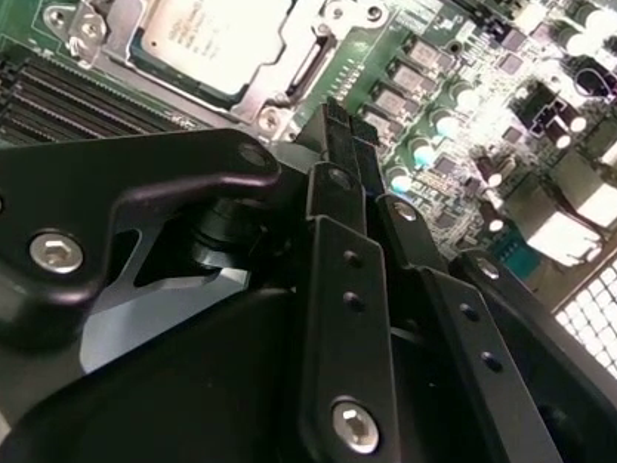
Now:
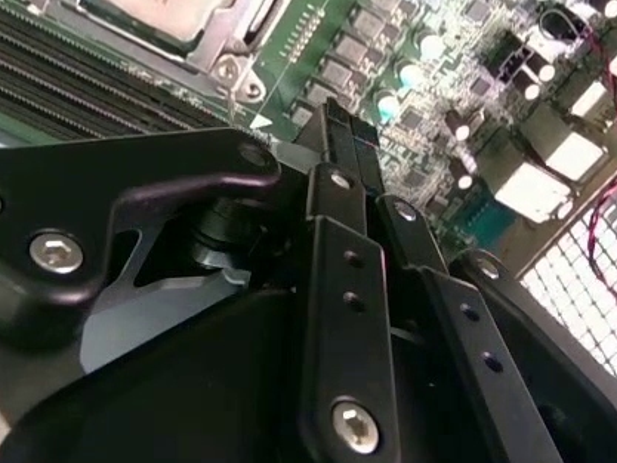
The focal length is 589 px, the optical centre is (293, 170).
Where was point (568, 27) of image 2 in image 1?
[601, 83]
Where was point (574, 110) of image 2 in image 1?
[604, 159]
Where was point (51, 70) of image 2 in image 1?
[97, 120]
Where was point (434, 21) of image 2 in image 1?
[469, 74]
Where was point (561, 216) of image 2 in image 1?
[590, 260]
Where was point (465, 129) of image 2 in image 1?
[497, 176]
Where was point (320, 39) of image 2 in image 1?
[359, 90]
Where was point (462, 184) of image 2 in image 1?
[493, 227]
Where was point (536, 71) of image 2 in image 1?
[568, 122]
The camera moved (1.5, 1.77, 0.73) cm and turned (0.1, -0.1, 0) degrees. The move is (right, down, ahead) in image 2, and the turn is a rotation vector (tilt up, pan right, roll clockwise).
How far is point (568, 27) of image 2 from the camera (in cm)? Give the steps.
Same point in image 1: (601, 83)
Lens distortion: small
With the camera's turn undone = (601, 83) rotated by (-0.1, 0.1, 0) degrees = (602, 84)
Parallax in y = 84 - 27 = 57 px
Pixels from centre = 84 - 170 = -86 px
Depth = (focal length * move down - pixels from centre * move ahead) / parallax = (589 * 1.77 - (-86) * 0.73) / 57 = (1042.53 - (-62.78)) / 57 = 1105.31 / 57 = 19.4 cm
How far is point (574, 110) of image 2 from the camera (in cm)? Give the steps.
Same point in image 1: (604, 159)
Lens distortion: small
With the camera's turn undone = (604, 159) rotated by (-0.1, 0.1, 0) degrees = (605, 160)
Parallax in y = 160 - 110 = 50 px
Pixels from centre = 160 - 170 = -10 px
Depth = (focal length * move down - pixels from centre * move ahead) / parallax = (589 * 1.77 - (-10) * 0.73) / 50 = (1042.53 - (-7.3)) / 50 = 1049.83 / 50 = 21.0 cm
